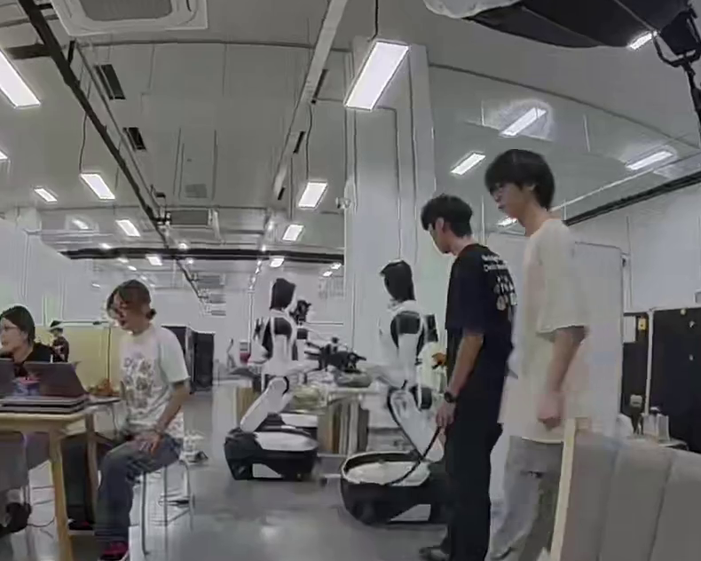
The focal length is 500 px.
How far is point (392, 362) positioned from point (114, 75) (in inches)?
248.41

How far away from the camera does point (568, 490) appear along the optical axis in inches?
43.85

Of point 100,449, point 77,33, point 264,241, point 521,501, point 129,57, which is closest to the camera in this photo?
point 521,501

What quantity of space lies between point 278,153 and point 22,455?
23.147 ft

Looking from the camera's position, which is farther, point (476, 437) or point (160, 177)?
point (160, 177)

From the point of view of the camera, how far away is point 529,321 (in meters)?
1.56

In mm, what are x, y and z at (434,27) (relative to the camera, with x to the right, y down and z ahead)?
(1110, -3149, 5847)

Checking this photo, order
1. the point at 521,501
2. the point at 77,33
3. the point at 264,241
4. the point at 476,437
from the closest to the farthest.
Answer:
the point at 521,501, the point at 476,437, the point at 77,33, the point at 264,241

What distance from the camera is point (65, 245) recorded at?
7598 mm

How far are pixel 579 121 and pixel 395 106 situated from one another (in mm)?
3248

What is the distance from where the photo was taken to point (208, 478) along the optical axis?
3.48 metres

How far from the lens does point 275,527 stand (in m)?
2.54

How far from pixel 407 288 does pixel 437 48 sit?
4.87 metres

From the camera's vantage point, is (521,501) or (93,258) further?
(93,258)

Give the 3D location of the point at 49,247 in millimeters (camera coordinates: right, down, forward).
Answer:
(-4957, -757, 7465)

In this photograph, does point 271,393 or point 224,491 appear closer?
point 224,491

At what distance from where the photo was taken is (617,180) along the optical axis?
7.92 meters

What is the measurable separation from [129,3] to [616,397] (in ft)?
13.46

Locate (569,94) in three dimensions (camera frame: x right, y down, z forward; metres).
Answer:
(3.338, -2.905, 7.090)

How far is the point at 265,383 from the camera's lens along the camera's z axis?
12.273ft

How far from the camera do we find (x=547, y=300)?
4.871ft

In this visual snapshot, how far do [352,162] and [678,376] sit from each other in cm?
436.6

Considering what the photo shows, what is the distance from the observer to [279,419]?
413.3 cm
